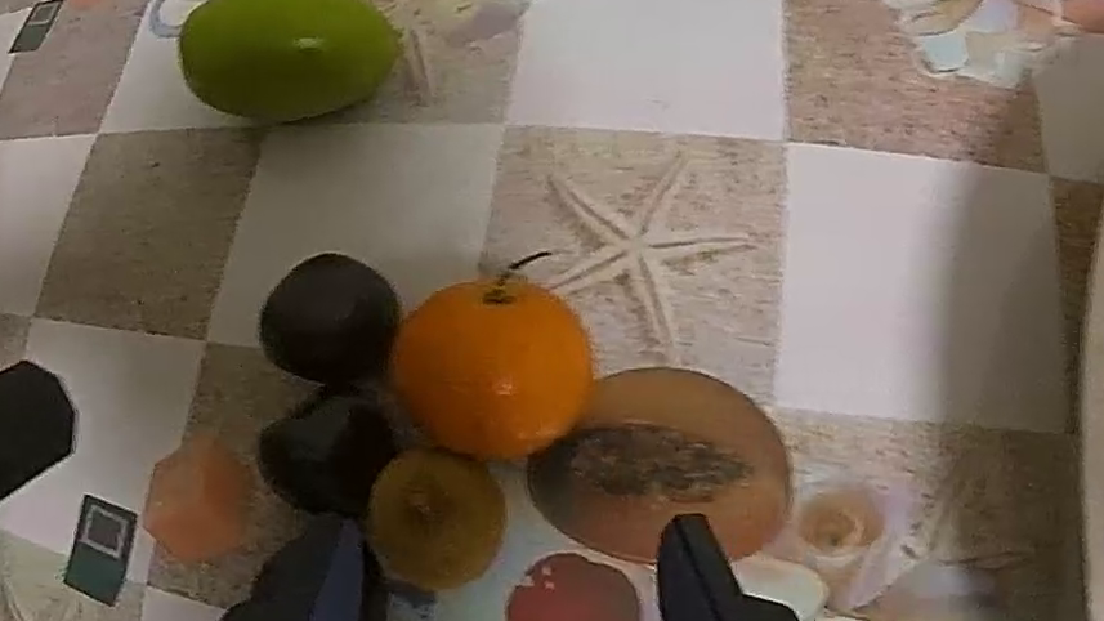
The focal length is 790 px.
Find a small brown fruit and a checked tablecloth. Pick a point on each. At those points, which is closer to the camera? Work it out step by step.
Small brown fruit: at (438, 517), depth ≈ 13.9 cm
Checked tablecloth: at (674, 53), depth ≈ 18.3 cm
Comparison: 13.9 < 18.3
Answer: small brown fruit
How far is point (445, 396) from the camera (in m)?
0.139
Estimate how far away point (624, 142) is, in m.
0.179
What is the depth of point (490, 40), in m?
0.196
